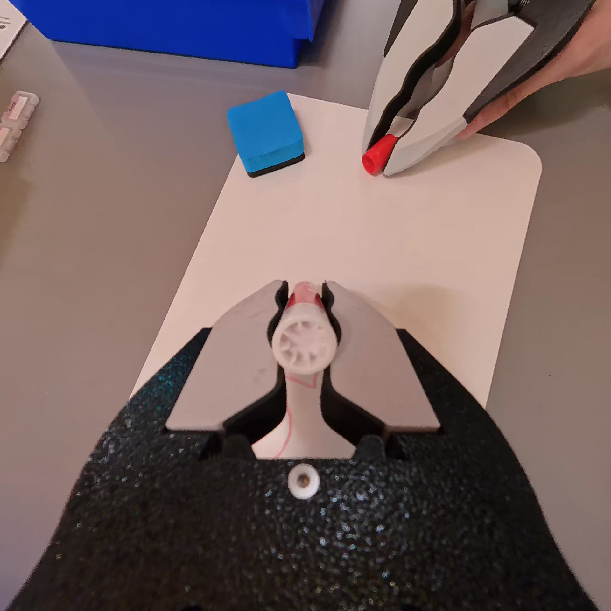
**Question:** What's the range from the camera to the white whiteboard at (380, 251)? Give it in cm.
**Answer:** 19.1 centimeters or so.

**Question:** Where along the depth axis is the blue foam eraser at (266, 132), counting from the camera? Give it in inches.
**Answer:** 7.6 inches, roughly.

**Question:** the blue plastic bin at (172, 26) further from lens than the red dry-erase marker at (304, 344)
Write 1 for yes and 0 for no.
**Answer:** 1

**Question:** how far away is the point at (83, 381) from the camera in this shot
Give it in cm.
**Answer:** Approximately 19.3 centimeters.

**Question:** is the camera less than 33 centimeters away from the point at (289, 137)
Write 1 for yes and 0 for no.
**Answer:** 1

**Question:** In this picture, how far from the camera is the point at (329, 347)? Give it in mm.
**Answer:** Roughly 73 millimeters from the viewpoint.

